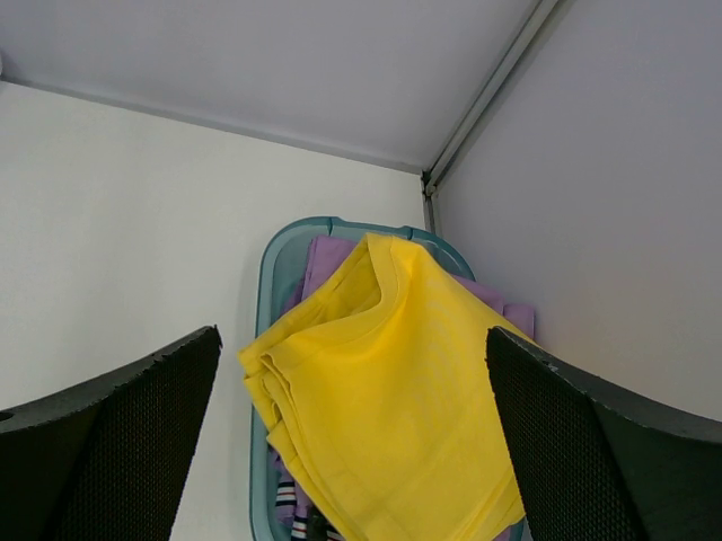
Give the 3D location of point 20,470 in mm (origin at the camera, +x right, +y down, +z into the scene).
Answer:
(-49, 29, 64)

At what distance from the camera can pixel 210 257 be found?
0.53 metres

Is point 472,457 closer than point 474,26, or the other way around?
point 472,457

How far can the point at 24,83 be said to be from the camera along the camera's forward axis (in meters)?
0.58

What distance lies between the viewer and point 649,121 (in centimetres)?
37.3

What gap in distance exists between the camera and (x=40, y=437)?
0.220 feet

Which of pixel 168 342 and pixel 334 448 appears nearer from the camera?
pixel 334 448

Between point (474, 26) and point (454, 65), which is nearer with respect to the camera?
point (474, 26)

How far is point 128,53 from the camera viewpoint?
559 mm

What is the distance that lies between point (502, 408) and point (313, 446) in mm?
267

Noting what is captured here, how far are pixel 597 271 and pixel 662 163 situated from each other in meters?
0.10

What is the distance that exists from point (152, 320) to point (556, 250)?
0.43 meters

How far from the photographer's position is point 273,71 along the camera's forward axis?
1.925ft

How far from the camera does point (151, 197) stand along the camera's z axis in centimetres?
54.2

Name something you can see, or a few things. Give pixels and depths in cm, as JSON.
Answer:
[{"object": "lilac trousers", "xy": [327, 251], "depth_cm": 48.5}, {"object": "patterned trousers", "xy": [296, 496], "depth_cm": 38.8}, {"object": "yellow trousers", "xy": [384, 395], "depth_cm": 40.9}, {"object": "teal basket", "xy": [266, 282], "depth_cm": 44.2}]

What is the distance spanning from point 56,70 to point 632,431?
734 millimetres

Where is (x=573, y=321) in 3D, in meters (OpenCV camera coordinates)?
(0.204, 0.046, 0.421)

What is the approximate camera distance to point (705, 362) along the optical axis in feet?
0.99
